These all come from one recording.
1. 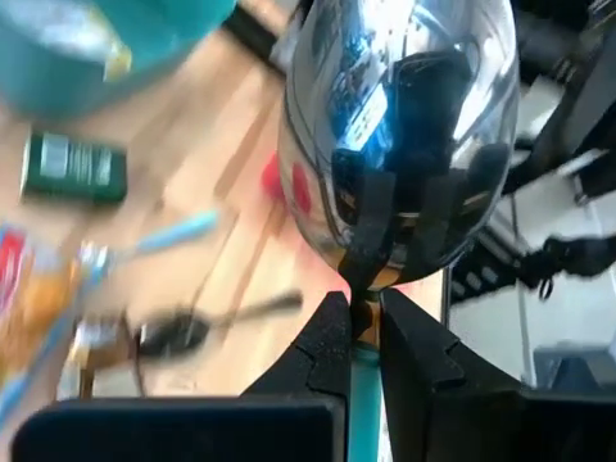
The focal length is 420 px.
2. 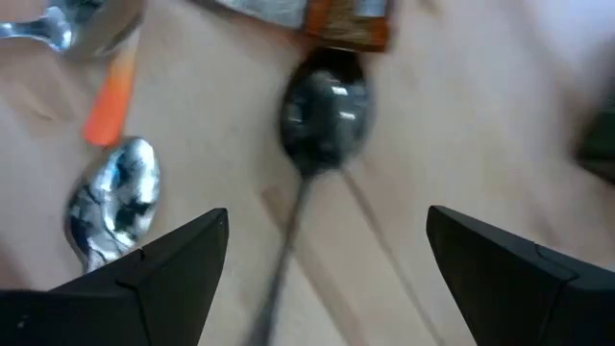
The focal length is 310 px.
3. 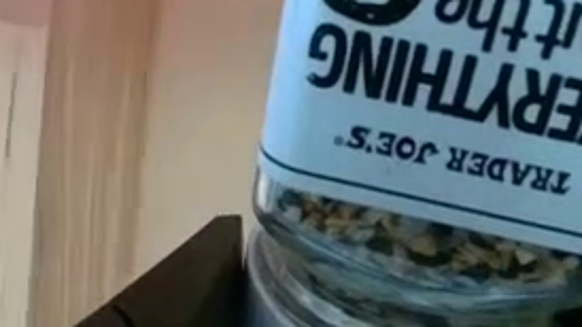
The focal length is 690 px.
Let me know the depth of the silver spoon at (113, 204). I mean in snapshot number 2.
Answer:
About 15.3 cm
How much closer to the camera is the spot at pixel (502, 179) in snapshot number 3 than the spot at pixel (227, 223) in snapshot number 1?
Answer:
42.0 cm
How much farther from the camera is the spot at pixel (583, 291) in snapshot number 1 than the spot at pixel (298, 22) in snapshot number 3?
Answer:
336.7 cm
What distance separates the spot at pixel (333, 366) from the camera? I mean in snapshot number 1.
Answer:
About 6.6 cm
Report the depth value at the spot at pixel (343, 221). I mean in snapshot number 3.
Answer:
About 7.4 cm
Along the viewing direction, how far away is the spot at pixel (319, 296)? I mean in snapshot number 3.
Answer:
About 8.0 cm
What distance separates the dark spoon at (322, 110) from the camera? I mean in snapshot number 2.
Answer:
About 15.1 cm
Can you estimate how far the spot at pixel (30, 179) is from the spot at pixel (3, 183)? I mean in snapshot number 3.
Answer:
About 0.6 cm
